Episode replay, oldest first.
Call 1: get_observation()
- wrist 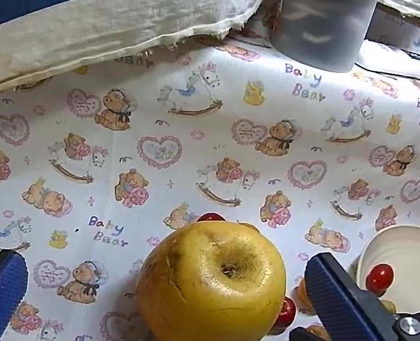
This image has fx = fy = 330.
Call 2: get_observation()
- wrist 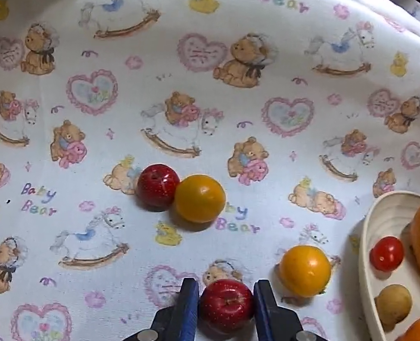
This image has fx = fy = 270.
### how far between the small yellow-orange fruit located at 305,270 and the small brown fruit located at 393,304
6.0 centimetres or so.

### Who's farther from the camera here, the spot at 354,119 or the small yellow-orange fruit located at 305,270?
My answer is the spot at 354,119.

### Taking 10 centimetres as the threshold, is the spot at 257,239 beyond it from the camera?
yes

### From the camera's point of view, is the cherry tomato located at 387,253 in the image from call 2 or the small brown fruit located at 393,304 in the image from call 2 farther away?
Farther: the cherry tomato

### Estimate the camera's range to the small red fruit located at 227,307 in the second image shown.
The camera is 10.2 centimetres from the small red fruit located at 227,307 in the second image shown.

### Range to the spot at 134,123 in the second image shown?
I'd estimate 17.4 centimetres.

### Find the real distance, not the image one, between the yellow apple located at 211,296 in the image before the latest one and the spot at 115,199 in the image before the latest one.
15.3 centimetres

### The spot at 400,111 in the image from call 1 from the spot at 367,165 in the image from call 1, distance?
About 6.1 centimetres apart.

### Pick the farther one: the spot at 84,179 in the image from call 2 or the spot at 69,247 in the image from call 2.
Farther: the spot at 84,179 in the image from call 2

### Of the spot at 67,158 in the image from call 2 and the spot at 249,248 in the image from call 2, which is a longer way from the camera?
The spot at 67,158 in the image from call 2, it's more distant.

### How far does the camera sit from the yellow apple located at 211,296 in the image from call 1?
Somewhere near 16.1 centimetres.

